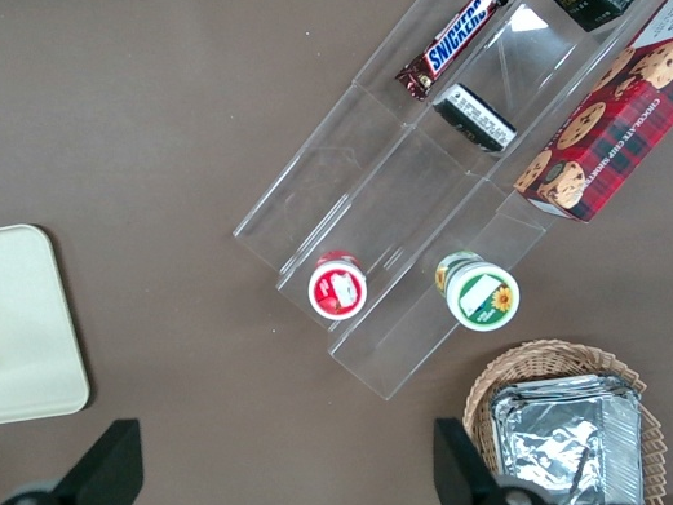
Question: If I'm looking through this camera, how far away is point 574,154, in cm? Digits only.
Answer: 41.8

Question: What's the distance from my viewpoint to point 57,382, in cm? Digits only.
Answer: 67.3

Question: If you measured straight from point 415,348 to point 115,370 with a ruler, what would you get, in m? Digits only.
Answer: 0.388

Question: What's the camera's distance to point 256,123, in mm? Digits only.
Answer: 602

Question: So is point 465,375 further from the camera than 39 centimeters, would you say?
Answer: Yes.

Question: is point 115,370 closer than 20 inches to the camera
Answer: No.

